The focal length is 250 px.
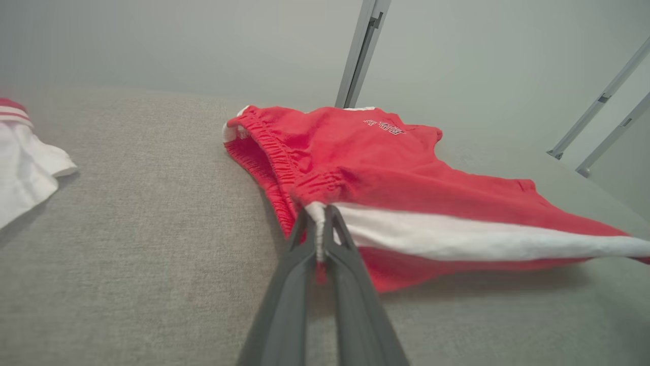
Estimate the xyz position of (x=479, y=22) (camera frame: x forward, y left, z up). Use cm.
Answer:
(64.6, -41.1, 46.1)

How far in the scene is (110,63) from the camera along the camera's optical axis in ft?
1.69

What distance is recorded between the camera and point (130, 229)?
15.5 cm

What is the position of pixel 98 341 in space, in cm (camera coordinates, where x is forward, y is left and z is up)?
(11.1, 10.6, -6.9)

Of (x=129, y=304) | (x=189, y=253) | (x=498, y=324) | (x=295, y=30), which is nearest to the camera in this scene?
(x=129, y=304)

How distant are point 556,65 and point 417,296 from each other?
1.05 metres

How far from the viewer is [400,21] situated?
0.61 metres

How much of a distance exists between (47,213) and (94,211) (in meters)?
0.03

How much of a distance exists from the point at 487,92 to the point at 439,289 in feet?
2.83

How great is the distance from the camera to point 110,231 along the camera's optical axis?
15.0 cm

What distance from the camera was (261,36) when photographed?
0.56 m

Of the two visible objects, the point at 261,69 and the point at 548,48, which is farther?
the point at 548,48

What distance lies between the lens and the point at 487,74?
29.77 inches

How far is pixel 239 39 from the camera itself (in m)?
0.55

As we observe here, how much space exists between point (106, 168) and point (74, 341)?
129 millimetres

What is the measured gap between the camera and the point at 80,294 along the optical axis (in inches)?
4.81

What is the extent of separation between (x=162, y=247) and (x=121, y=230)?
0.03 m

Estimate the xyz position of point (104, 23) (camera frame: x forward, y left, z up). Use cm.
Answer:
(46.7, 43.8, 34.1)

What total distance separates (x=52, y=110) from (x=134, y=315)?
0.834 feet

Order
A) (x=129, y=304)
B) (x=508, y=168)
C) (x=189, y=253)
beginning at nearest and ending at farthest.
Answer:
1. (x=129, y=304)
2. (x=189, y=253)
3. (x=508, y=168)

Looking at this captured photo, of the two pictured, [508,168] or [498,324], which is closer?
[498,324]

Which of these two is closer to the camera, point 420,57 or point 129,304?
point 129,304

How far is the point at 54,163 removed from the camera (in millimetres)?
160
